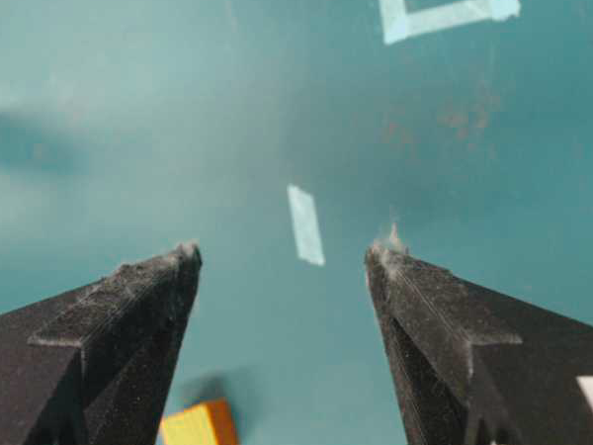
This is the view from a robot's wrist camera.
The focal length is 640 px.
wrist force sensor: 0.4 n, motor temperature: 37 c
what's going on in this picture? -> two dark gripper fingers are held over a teal surface with some pale tape on it and an orange and yellow block near the bottom edge.
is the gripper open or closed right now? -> it's open
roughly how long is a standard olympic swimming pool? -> an olympic swimming pool is 50 metres long.
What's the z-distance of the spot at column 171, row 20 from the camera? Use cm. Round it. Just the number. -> 37
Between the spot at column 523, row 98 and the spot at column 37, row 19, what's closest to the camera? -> spot at column 523, row 98
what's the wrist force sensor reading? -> the wrist force sensor reads 0.4 n.
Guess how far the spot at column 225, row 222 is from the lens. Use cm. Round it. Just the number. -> 34
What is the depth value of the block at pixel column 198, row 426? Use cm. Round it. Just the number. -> 29
